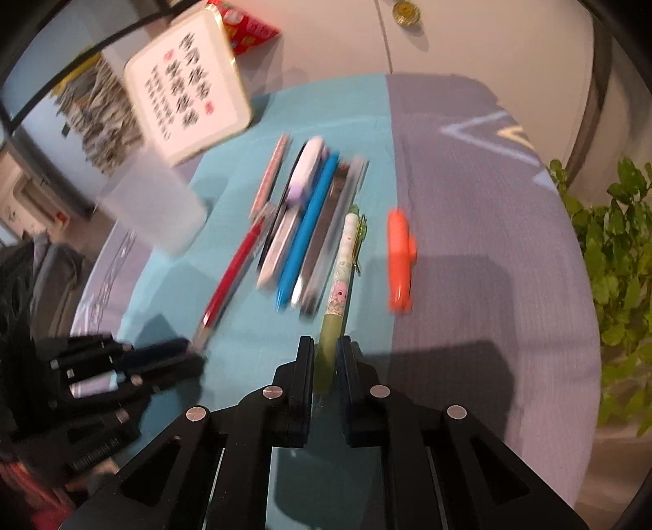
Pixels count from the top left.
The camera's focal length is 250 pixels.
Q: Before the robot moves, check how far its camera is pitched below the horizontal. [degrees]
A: 57°
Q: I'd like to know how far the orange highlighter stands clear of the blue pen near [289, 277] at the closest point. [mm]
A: 50 mm
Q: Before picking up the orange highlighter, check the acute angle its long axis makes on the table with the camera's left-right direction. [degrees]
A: 85°
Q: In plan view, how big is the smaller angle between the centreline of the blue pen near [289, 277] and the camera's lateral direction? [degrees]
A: 74°
